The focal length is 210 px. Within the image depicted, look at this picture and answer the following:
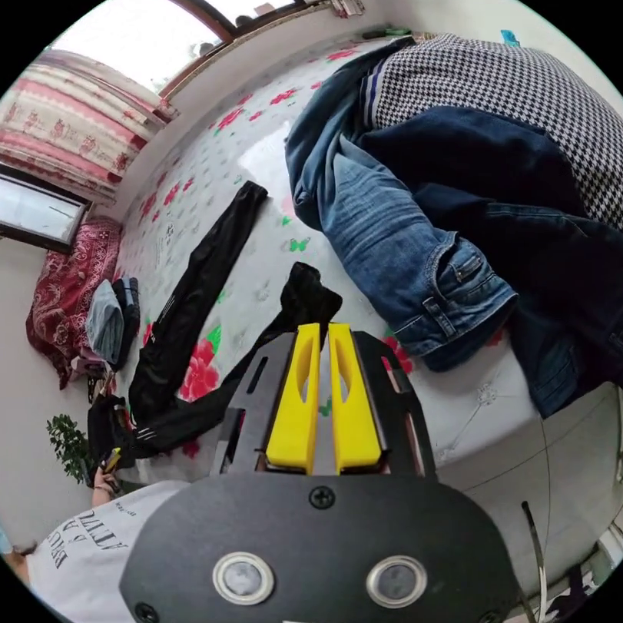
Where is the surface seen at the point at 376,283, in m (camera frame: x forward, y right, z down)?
(0.278, 0.086, -0.039)

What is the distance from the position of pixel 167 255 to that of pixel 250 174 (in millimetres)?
498

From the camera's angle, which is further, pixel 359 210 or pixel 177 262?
pixel 177 262

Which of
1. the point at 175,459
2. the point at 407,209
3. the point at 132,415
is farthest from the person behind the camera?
the point at 132,415

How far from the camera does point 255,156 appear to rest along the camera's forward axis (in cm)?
68.7

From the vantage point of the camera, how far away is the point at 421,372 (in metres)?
0.320

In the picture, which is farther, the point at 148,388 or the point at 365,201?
the point at 148,388

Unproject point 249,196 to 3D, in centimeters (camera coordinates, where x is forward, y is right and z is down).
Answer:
(57.9, -18.3, -34.4)

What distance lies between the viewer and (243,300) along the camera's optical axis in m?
0.528

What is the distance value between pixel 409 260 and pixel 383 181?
0.424 ft

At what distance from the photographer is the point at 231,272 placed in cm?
57.4

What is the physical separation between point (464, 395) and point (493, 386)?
53mm

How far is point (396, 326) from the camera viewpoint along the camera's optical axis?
27.5cm

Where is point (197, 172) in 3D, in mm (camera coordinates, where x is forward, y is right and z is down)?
(902, -583, -730)

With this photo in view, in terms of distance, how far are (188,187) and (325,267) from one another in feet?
3.158

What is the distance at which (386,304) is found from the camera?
0.274m

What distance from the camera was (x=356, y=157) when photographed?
0.313 metres

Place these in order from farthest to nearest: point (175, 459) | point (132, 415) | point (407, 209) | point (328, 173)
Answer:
1. point (132, 415)
2. point (175, 459)
3. point (328, 173)
4. point (407, 209)

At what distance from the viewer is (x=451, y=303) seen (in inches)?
9.29

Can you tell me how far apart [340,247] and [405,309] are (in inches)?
5.14

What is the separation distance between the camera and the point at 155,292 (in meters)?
0.803

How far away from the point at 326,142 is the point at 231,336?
480 mm

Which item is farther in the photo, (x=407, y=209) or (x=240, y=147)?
(x=240, y=147)
